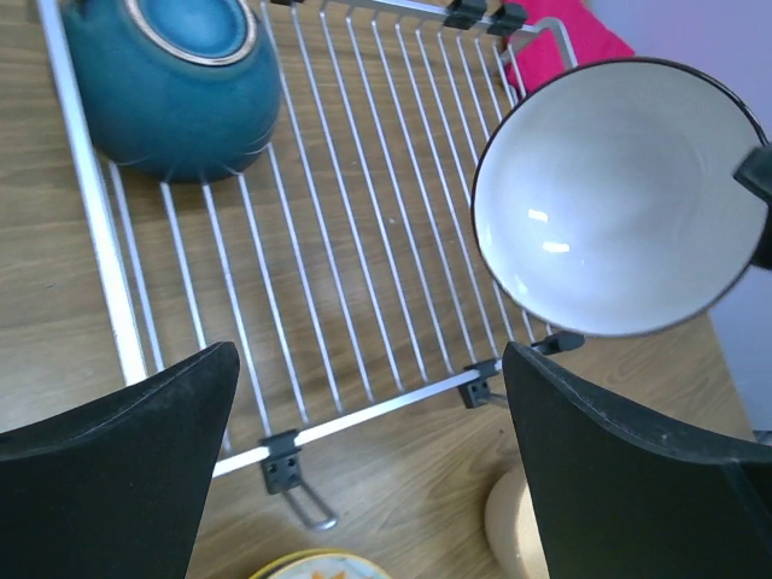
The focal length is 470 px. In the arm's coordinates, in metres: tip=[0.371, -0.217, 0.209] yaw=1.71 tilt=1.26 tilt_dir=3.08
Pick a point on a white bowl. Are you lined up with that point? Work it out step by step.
White bowl: at (615, 220)
Going straight down, the gripper lands at: (222, 404)
Error right in the picture ≈ 0.116 m
Error up in the picture ≈ 0.071 m
Picture right, in the arm's axes = (cos(yaw), sin(yaw)) = (cos(1.71), sin(1.71)) = (-0.139, 0.990)
Picture up, in the arm's axes = (-sin(yaw), cos(yaw)) = (-0.990, -0.139)
Move = error right * picture right + error up * picture up = 0.116 * (-0.139, 0.990) + 0.071 * (-0.990, -0.139) = (-0.086, 0.105) m
Target = tip + move = (0.371, -0.217) + (-0.086, 0.105) = (0.285, -0.112) m
Length of the move = sqrt((-0.086)^2 + 0.105^2) = 0.136 m
Lined up (within 0.02 m)? 0.136 >= 0.02, so no
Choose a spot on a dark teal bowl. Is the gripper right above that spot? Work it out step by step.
Dark teal bowl: at (181, 107)
Going straight down, the gripper lands at: (222, 404)
Error right in the picture ≈ -0.059 m
Error up in the picture ≈ 0.132 m
Picture right, in the arm's axes = (cos(yaw), sin(yaw)) = (cos(1.71), sin(1.71)) = (-0.139, 0.990)
Picture up, in the arm's axes = (-sin(yaw), cos(yaw)) = (-0.990, -0.139)
Move = error right * picture right + error up * picture up = -0.059 * (-0.139, 0.990) + 0.132 * (-0.990, -0.139) = (-0.122, -0.077) m
Target = tip + move = (0.371, -0.217) + (-0.122, -0.077) = (0.249, -0.294) m
Length of the move = sqrt((-0.122)^2 + (-0.077)^2) = 0.144 m
Lined up (within 0.02 m)? 0.144 >= 0.02, so no
